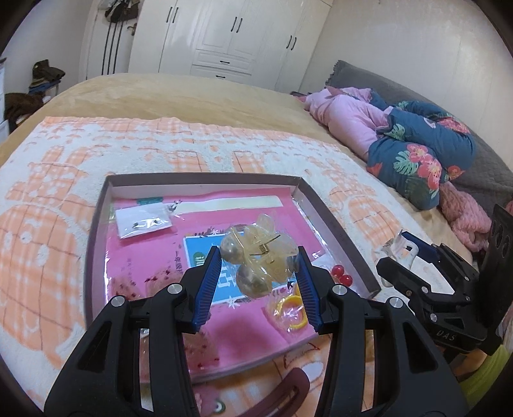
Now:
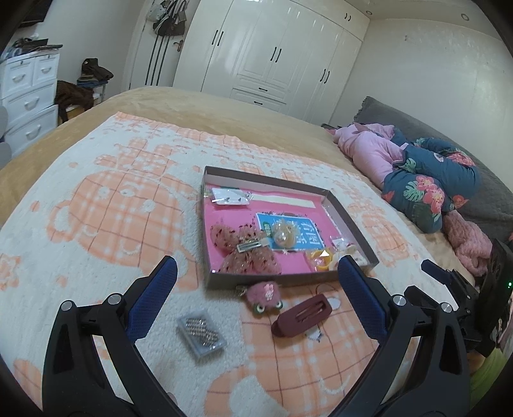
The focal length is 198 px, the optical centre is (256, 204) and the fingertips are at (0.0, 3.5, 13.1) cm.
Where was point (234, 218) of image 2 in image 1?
[147, 257]
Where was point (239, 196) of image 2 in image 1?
[155, 217]
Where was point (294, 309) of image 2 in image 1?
[252, 411]
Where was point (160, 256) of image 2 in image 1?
[59, 335]
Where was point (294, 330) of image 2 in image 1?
out of view
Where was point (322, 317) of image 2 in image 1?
[297, 405]
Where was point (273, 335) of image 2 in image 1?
out of view
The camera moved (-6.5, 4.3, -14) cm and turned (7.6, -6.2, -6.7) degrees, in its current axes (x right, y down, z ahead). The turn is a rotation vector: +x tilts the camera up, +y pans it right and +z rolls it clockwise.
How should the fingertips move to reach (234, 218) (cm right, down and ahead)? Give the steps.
In image 1: (147, 257)
Lens distortion: too large to triangulate
Depth: about 32.2 cm
Right of the camera = (x - centre x) * depth / focal length = (234 - 256) * 32.2 / 198 = -3.6 cm
Down from the camera = (y - centre y) * depth / focal length = (218 - 204) * 32.2 / 198 = 2.3 cm
From the fingertips = (right, down, depth) - fingertips = (-3.6, 2.3, 32.2) - (0.0, 3.5, 13.1) = (-3.6, -1.2, 19.1) cm
Would closing now pinch that exact spot? no
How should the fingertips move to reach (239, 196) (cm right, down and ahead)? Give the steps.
In image 1: (155, 217)
Lens distortion: too large to triangulate
Depth: about 35.2 cm
Right of the camera: about -2.9 cm
Down from the camera: about -1.3 cm
From the fingertips = (right, down, depth) - fingertips = (-2.9, -1.3, 35.2) - (0.0, 3.5, 13.1) = (-2.9, -4.8, 22.1) cm
Would closing now pinch that exact spot? no
